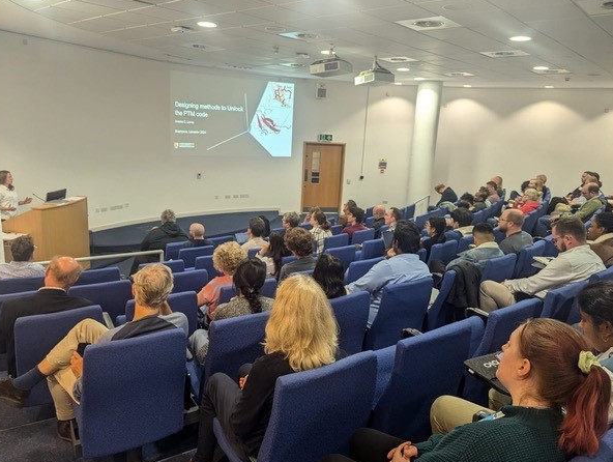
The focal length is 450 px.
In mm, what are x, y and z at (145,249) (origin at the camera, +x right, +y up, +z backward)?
(-2346, -263, -6542)

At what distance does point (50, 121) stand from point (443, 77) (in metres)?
8.88

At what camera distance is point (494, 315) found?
2594 mm

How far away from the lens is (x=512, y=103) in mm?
13072

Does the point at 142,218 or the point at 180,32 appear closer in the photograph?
the point at 180,32

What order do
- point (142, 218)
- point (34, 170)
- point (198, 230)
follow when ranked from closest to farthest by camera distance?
point (198, 230) < point (34, 170) < point (142, 218)

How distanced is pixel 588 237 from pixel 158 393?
507cm

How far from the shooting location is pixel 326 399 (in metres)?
1.93

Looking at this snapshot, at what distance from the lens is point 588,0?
4290mm

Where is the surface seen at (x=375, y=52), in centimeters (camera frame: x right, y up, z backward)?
(119, 310, -778)

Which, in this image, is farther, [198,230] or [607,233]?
[198,230]

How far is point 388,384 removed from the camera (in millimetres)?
2185

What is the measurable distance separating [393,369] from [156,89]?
10174mm

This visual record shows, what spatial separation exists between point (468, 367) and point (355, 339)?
1.33 m

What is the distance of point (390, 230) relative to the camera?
19.7ft

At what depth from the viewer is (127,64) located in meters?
9.96

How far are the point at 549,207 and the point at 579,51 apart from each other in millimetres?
3473

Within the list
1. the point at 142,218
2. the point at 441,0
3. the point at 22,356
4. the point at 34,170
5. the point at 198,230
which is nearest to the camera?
the point at 22,356

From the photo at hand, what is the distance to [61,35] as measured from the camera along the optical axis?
8.00m

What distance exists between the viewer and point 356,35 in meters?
6.47

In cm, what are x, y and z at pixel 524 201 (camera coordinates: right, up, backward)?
(432, 59, -894)

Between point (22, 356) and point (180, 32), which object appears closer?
point (22, 356)

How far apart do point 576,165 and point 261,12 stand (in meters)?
10.5
